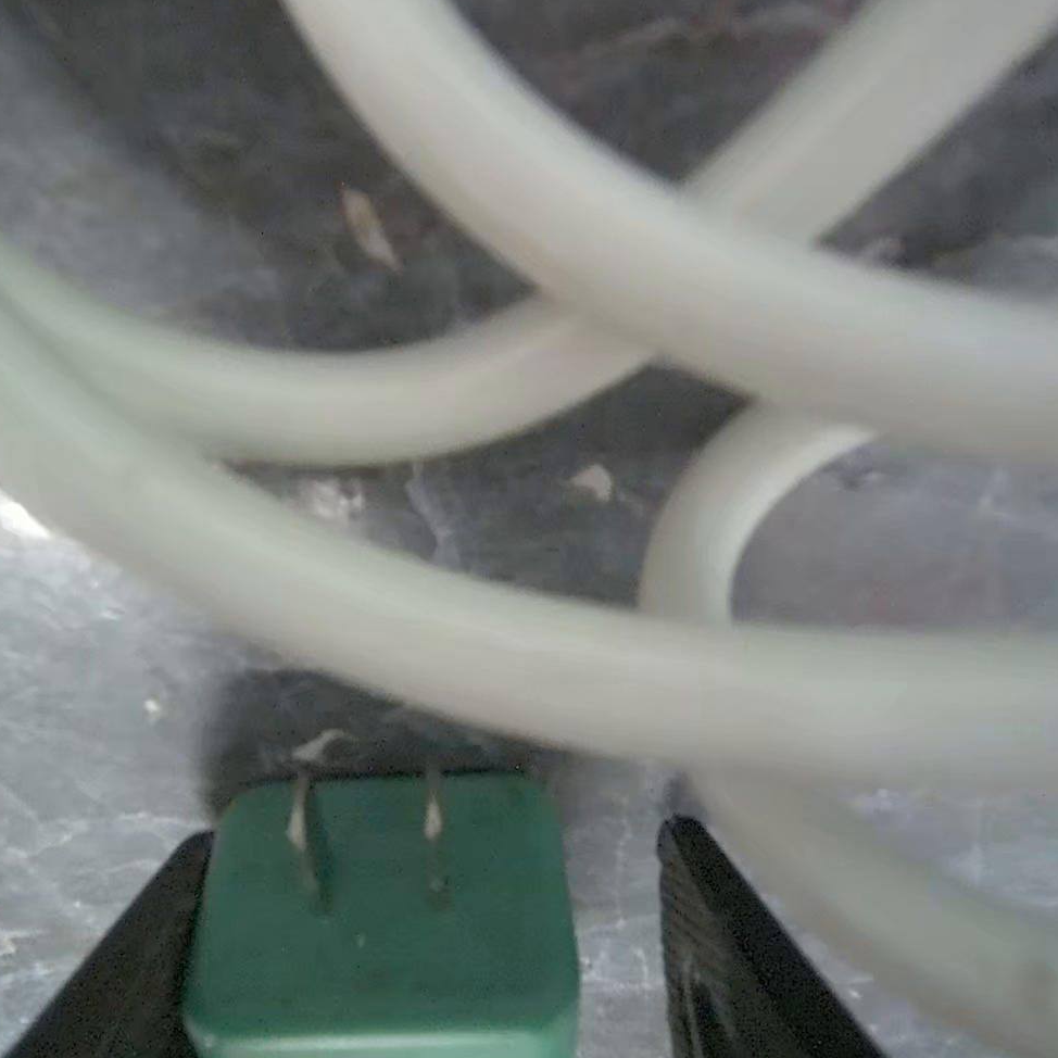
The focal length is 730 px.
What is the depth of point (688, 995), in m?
0.072
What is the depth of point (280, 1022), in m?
0.070
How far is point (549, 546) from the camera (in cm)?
7.6
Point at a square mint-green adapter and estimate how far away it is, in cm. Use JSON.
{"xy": [379, 1006], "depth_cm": 7.0}
